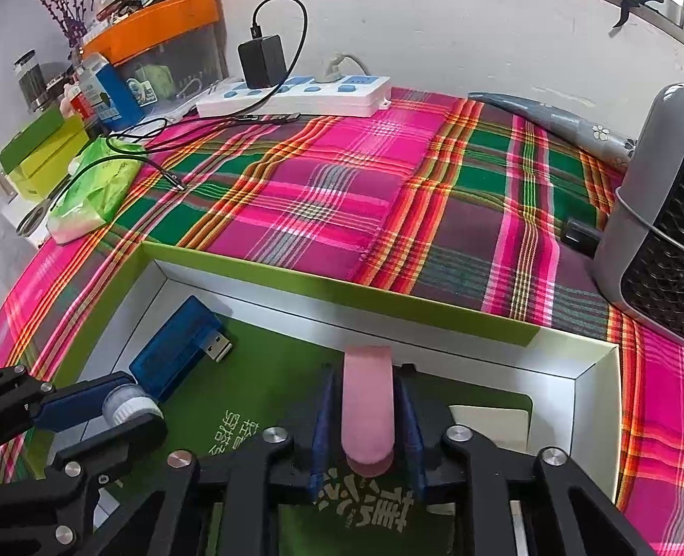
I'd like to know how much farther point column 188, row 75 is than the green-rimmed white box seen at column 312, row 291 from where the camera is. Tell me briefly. Looks like 322 millimetres.
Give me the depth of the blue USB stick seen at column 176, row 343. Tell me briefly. 133 millimetres from the camera.
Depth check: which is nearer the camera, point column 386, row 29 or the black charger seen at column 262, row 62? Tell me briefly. The black charger seen at column 262, row 62 is the nearer one.
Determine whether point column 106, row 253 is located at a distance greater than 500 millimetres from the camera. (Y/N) N.
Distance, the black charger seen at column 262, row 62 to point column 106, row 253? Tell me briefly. The distance is about 266 millimetres.
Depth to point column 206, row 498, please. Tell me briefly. Its depth is about 62 millimetres.
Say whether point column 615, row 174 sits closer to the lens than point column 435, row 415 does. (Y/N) N.
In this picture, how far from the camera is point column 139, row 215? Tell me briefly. Somewhere near 238 millimetres.
